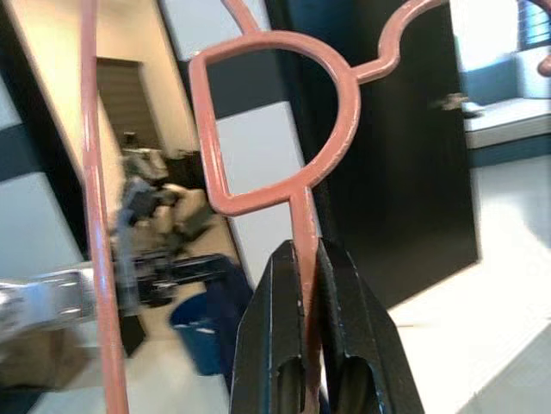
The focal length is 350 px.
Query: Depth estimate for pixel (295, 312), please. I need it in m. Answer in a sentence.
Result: Along the camera's viewing axis, pixel (295, 312) is 0.072 m out.
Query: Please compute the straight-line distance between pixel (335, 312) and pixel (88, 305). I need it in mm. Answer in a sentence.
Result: The distance of pixel (335, 312) from pixel (88, 305) is about 347 mm.
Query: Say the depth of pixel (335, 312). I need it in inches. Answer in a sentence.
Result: The depth of pixel (335, 312) is 2.8 in.
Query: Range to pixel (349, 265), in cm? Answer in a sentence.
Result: The z-distance from the camera to pixel (349, 265) is 8.7 cm.
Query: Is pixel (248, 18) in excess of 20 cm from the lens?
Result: No.
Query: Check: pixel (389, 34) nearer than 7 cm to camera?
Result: No.
